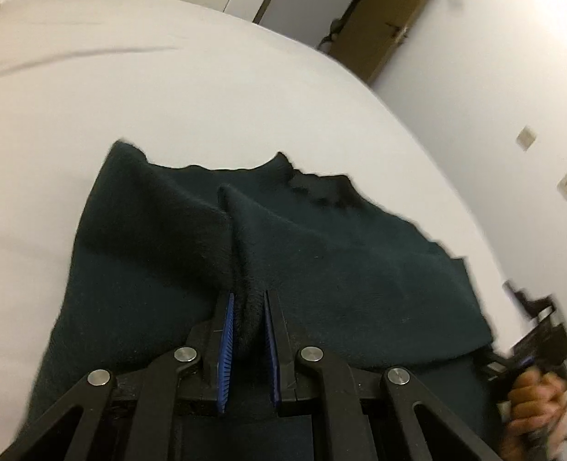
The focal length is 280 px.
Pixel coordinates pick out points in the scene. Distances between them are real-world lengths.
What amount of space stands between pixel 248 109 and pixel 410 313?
0.337m

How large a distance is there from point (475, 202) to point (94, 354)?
173.4 centimetres

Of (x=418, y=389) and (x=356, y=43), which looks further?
(x=356, y=43)

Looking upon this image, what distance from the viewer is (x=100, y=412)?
4.9 cm

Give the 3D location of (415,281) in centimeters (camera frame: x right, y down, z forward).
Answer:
(13.8, 5.2, 26.9)

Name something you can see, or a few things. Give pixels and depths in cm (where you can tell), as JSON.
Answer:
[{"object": "white bed sheet", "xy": [71, 113], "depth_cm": 21.4}, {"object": "dark green fuzzy garment", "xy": [301, 251]}, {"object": "wooden door", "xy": [398, 3]}, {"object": "white wall", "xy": [531, 67]}]

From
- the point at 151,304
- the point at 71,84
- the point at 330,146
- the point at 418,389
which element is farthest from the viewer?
the point at 330,146

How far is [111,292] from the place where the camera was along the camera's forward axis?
13.3 cm

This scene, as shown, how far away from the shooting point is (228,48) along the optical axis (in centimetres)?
57.0

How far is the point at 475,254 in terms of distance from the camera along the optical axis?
18.01 inches

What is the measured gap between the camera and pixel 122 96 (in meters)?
0.271

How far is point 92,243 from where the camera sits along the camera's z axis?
0.143 m

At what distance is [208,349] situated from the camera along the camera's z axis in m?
0.084

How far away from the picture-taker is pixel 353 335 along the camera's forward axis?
0.196 metres

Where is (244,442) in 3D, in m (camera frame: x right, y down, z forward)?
(-0.018, 0.116, 0.122)

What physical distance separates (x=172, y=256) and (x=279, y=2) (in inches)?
135.16

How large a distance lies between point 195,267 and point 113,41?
492 millimetres

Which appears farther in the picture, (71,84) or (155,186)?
(71,84)
